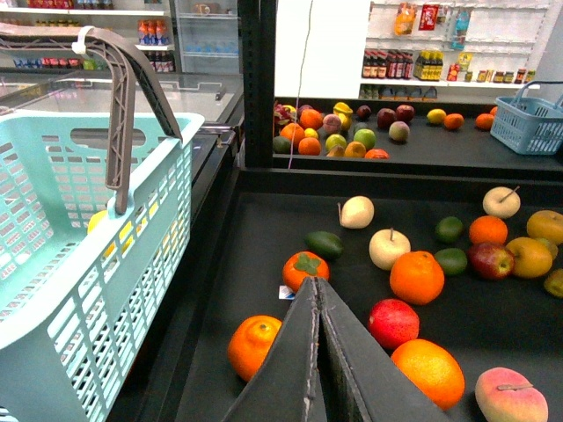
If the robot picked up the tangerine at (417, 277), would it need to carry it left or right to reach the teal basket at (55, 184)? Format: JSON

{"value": "left"}

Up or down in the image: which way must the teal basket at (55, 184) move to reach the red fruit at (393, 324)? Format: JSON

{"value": "down"}

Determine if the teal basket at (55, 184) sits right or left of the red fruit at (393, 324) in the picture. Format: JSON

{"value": "left"}

